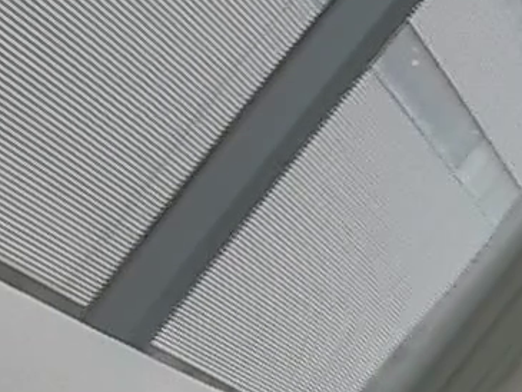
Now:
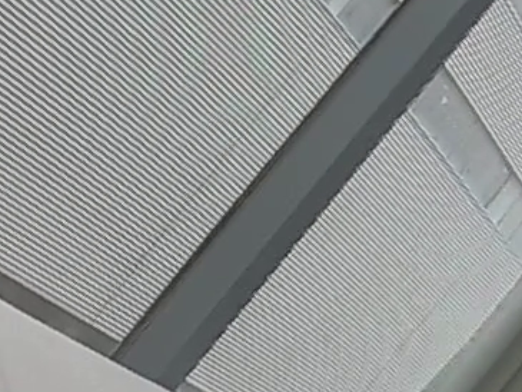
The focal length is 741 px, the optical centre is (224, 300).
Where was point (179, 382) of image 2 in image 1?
[147, 343]
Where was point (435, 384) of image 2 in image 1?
[408, 344]
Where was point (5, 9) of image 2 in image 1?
out of view
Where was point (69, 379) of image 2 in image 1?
[34, 338]
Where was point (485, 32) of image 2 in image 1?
out of view
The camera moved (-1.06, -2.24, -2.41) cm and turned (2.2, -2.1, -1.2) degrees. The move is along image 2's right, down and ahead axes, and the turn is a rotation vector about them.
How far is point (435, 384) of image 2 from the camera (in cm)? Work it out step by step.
Match in image 1: (408, 344)
Lens distortion: small
Without the rotation = (408, 344) rotated by (-2.2, 2.1, 1.2) degrees = (436, 377)
Shift in y = 377 - 384 = -7 px, too small to triangulate
Estimated depth ≈ 190.2 cm
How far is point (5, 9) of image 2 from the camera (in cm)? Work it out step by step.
Match in image 1: out of view, so can't triangulate
Estimated depth ≈ 117.3 cm
